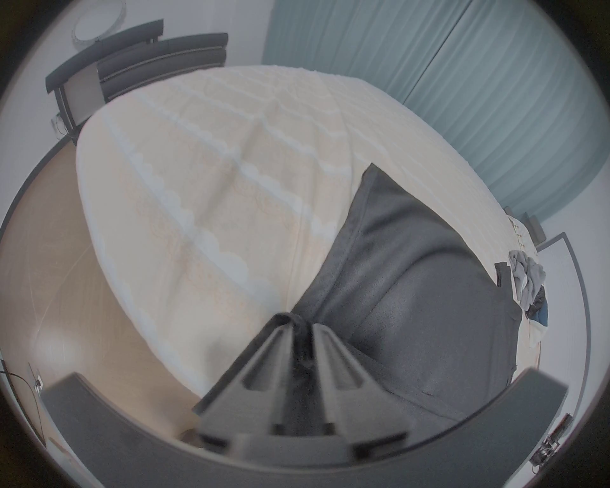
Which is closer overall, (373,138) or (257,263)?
(257,263)

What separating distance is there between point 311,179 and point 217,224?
10.0 centimetres

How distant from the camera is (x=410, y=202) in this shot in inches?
7.24

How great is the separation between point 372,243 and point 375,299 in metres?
0.048

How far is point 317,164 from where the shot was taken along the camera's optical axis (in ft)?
0.576

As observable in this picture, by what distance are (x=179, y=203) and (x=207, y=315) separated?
0.091 m

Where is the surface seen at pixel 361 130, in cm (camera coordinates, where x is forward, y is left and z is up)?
(26.1, -10.6, 21.2)

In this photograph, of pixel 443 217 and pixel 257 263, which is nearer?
pixel 257 263

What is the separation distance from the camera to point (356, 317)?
108 millimetres

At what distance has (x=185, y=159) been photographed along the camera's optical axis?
0.131 metres

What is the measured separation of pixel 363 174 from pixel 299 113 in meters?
0.161

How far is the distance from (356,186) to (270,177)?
94 mm

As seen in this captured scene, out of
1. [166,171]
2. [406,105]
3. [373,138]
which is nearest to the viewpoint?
[166,171]

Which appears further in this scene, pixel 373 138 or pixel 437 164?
pixel 437 164

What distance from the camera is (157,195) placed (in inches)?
4.32

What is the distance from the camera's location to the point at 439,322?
5.07 inches

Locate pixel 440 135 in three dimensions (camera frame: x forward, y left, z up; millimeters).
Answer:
(740, -868, 693)

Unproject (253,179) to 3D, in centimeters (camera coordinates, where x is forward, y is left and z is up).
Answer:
(14.4, 4.7, 6.0)

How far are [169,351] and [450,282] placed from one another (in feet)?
0.922

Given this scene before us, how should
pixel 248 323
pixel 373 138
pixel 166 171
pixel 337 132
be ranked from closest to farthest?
pixel 248 323 < pixel 166 171 < pixel 337 132 < pixel 373 138

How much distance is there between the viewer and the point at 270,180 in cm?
14.8

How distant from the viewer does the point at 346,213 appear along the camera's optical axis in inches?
5.95

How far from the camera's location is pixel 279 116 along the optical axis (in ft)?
0.674
